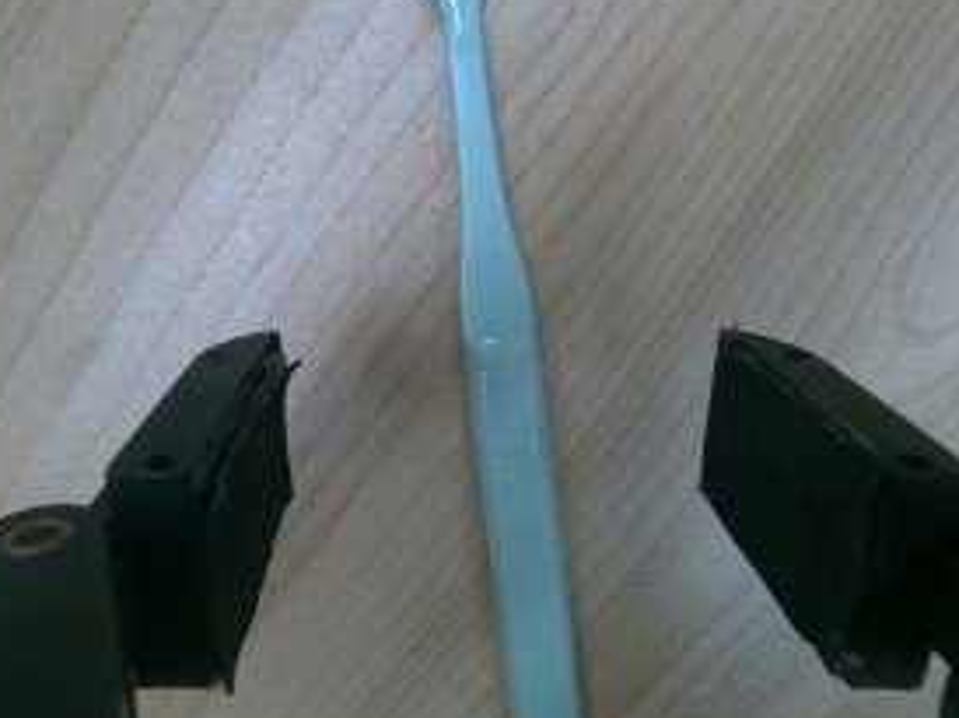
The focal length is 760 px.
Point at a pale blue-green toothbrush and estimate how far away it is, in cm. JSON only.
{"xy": [481, 187], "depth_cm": 12.3}
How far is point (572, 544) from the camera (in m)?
0.137
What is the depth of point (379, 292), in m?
0.131
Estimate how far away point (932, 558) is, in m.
0.069
